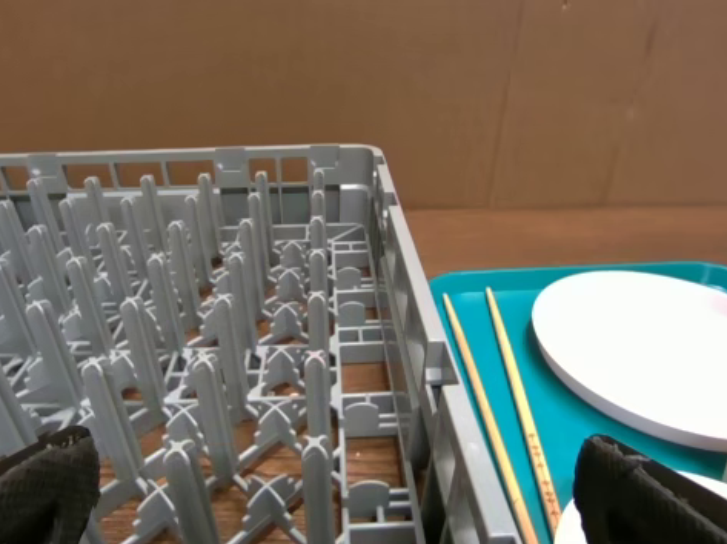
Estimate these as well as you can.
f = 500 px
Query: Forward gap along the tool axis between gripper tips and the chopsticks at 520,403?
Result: ~182 mm
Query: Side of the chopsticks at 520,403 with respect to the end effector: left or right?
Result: right
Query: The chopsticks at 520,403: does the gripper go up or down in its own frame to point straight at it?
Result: down
